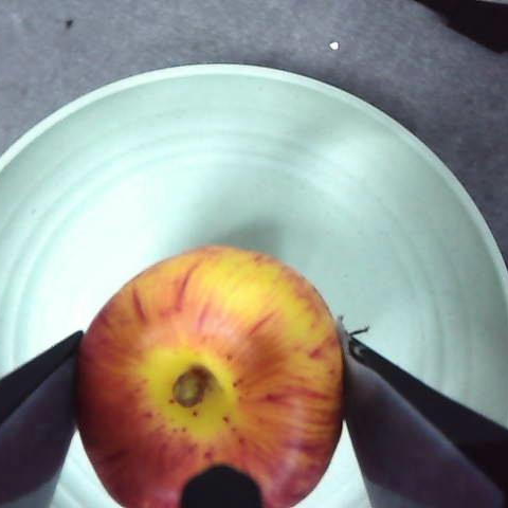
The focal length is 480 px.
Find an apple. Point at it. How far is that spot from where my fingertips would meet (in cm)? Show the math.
Where the fingertips would meet: pixel (213, 344), depth ≈ 13.4 cm
Apple: pixel (211, 360), depth ≈ 10.3 cm
Forward = object depth - fingertip depth = 10.3 - 13.4 = -3.1 cm
Right of the fingertips ≈ 0.0 cm
Down from the fingertips ≈ -0.3 cm
Straight-line distance = sqrt(forward^2 + right^2 + down^2) = sqrt((-3.1)^2 + 0.0^2 + (-0.3)^2) = 3.1 cm
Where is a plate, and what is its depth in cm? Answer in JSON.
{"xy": [170, 161], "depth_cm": 18.6}
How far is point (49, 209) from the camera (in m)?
0.176
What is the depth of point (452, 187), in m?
0.166
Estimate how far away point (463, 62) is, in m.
0.189
